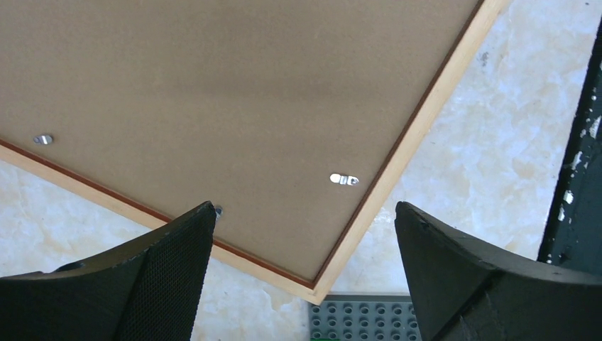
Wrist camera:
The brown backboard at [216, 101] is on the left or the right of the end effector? left
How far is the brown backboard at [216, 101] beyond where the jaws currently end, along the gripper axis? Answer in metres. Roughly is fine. 0.13 metres
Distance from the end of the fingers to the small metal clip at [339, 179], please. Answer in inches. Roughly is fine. 5 inches
